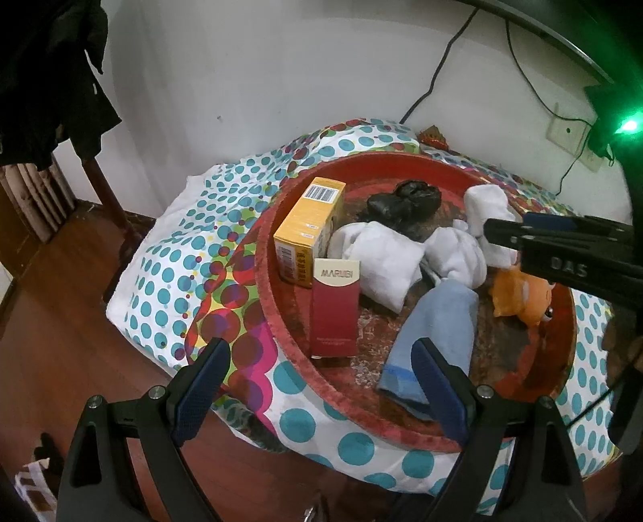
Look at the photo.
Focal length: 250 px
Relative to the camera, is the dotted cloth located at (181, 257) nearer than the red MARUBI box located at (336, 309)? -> No.
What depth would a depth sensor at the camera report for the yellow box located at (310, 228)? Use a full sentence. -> Looking through the camera, the yellow box located at (310, 228) is about 6.9 inches away.
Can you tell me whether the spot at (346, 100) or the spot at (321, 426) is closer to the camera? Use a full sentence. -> When the spot at (346, 100) and the spot at (321, 426) are compared by distance to the camera, the closer is the spot at (321, 426).
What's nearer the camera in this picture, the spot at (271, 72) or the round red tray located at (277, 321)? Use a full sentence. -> Between the spot at (271, 72) and the round red tray located at (277, 321), the one that comes first in depth is the round red tray located at (277, 321).
